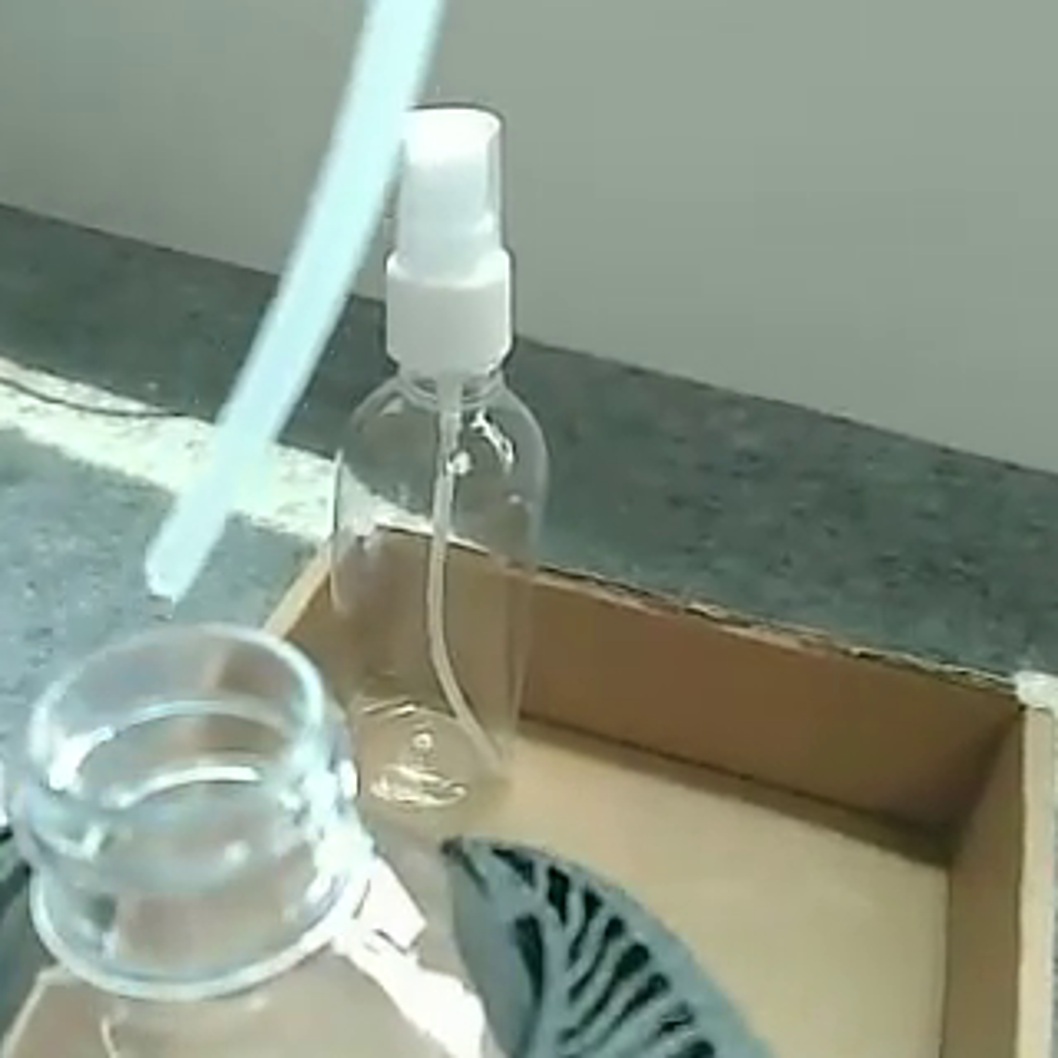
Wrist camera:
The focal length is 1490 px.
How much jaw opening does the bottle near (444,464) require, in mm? 39 mm
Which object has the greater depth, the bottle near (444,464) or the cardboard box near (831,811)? the cardboard box
